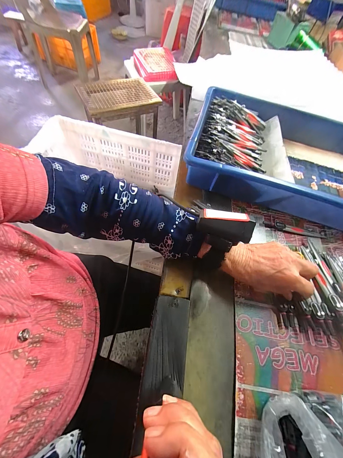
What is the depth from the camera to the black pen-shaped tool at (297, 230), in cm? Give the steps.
Opposite edges: (263, 221), (324, 238)
Physical span parallel to the image plane ≈ 12.4 cm
Span in the image = √((324 − 263)² + (238 − 221)²) = 63 px
Focal length ≈ 180 px
Distance = focal length × physical span ÷ span in the image = 180 × 12.4 ÷ 63 = 35.4 cm
